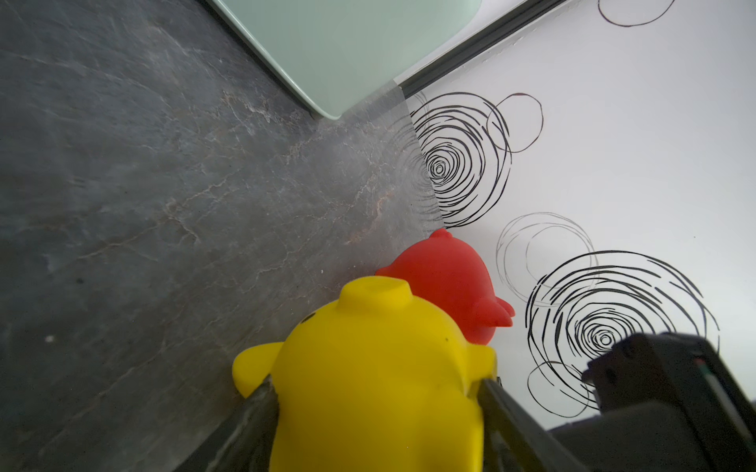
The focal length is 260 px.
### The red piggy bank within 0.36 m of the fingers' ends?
Yep

